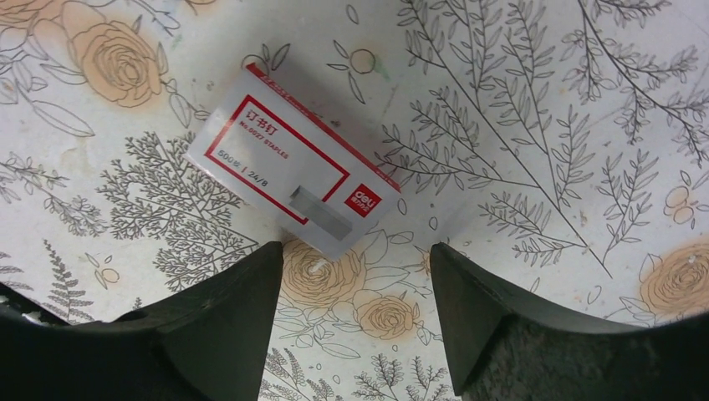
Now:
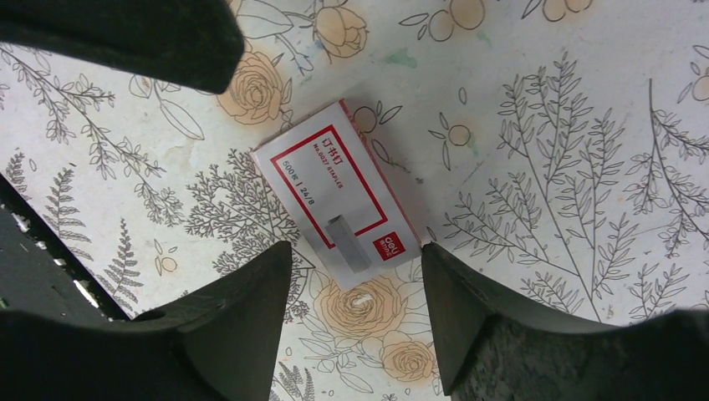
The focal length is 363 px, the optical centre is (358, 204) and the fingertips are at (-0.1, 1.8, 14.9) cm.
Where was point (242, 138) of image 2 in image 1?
[133, 123]
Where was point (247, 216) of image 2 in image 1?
[170, 206]
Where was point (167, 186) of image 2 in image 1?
[76, 195]
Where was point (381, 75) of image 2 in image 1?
[256, 14]
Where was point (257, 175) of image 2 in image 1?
[164, 159]
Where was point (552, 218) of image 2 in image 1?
[492, 130]
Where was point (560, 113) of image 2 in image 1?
[467, 6]
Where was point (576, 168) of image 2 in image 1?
[503, 67]
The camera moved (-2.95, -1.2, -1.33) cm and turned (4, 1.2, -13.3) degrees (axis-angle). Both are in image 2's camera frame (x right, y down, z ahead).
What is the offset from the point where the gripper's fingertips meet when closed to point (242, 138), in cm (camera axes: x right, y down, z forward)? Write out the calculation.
Same point in image 1: (133, 123)
Lens distortion: small
Corrected for the turn = (133, 123) rotated by (-4, -1.2, 13.3) degrees = (148, 98)
Shift in x = 148 − 242 = -94 px
Pixels from centre = 148 − 358 = -210 px
Depth = (focal length × move right − pixels from centre × move ahead) ÷ shift = (363 × (-2.95) − (-210) × (-1.33)) ÷ (-94) = (-1070.85 − 279.3) ÷ (-94) = -1350.15 ÷ (-94) = 14.4 cm
Right of the camera = (x − centre x) × depth ÷ focal length = (242 − 358) × 14.4 ÷ 363 = -4.6 cm
Down from the camera = (y − centre y) × depth ÷ focal length = (138 − 204) × 14.4 ÷ 363 = -2.6 cm
From the fingertips = (right, down, depth) − fingertips = (-4.6, -2.6, 14.4) − (-0.1, 1.8, 14.9) = (-4.5, -4.4, -0.5) cm
Would the fingertips close on that exact spot? no
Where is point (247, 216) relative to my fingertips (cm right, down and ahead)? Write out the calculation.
Same point in image 1: (170, 206)
Lens distortion: small
Corrected for the turn = (170, 206) rotated by (-4, -1.2, 13.3) degrees = (162, 187)
Shift in x = 162 − 247 = -85 px
Pixels from centre = 162 − 358 = -196 px
Depth = (focal length × move right − pixels from centre × move ahead) ÷ shift = (363 × (-2.95) − (-196) × (-1.33)) ÷ (-85) = (-1070.85 − 260.68) ÷ (-85) = -1331.53 ÷ (-85) = 15.7 cm
Right of the camera = (x − centre x) × depth ÷ focal length = (247 − 358) × 15.7 ÷ 363 = -4.8 cm
Down from the camera = (y − centre y) × depth ÷ focal length = (216 − 204) × 15.7 ÷ 363 = 0.5 cm
From the fingertips = (right, down, depth) − fingertips = (-4.8, 0.5, 15.7) − (-0.1, 1.8, 14.9) = (-4.7, -1.3, 0.8) cm
Would the fingertips close on that exact spot? maybe
